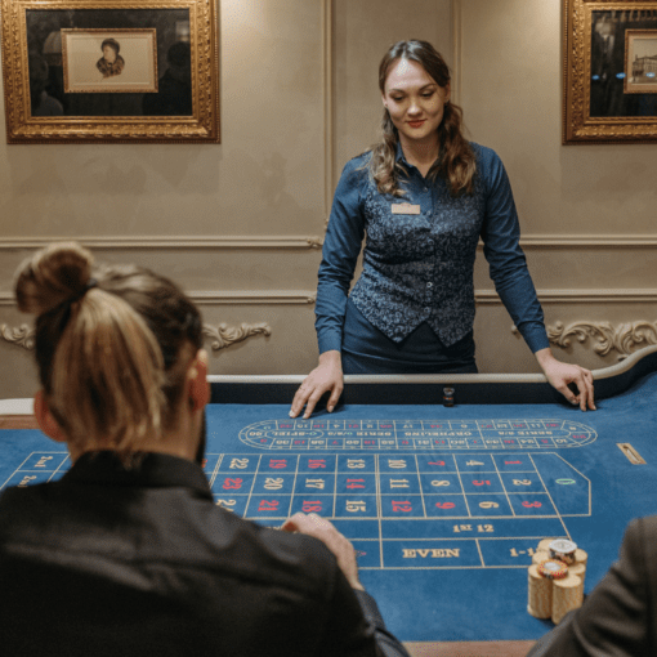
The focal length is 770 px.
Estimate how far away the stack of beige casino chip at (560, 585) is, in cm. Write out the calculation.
Edge pixels: (556, 538), (556, 623)
Physical size ≈ 13.9 cm
Apparent size = 623 − 538 = 85 px
Depth = focal length × physical size / apparent size = 770 × 13.9 / 85 = 125.9 cm
